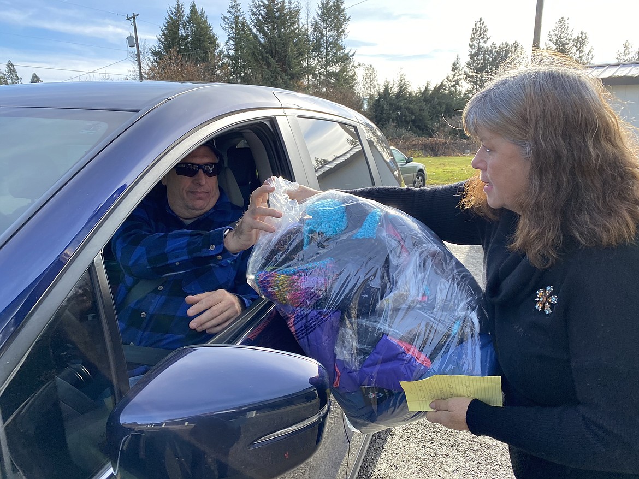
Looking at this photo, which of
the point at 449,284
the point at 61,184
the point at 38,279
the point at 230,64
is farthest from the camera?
the point at 230,64

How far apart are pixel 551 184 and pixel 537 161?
0.07 metres

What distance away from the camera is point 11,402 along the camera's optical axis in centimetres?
81

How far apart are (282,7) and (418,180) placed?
28.3 metres

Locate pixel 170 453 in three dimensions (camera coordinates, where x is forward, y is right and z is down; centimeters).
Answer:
(82, -26, 37)

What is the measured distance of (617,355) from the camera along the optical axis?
1121mm

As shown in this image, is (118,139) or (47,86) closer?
(118,139)

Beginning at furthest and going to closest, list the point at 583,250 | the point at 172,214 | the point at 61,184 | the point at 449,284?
the point at 172,214 → the point at 449,284 → the point at 583,250 → the point at 61,184

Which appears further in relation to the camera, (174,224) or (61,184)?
(174,224)

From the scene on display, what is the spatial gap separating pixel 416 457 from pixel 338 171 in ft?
5.77

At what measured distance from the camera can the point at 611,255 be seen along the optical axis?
1.20 m

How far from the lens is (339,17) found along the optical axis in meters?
41.2

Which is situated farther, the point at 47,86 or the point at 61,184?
the point at 47,86

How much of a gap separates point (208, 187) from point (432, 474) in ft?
6.53

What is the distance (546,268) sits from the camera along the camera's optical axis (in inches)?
51.0

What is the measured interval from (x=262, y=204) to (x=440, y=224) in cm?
78

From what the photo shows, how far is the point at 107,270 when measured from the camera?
70.4 inches

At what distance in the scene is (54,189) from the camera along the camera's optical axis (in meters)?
1.02

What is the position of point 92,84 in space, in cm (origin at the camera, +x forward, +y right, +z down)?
(169, -81, -55)

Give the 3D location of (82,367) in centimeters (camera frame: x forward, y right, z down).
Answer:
(97, -48, 26)

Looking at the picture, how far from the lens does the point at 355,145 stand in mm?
2932

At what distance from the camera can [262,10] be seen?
3647cm

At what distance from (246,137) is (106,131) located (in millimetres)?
982
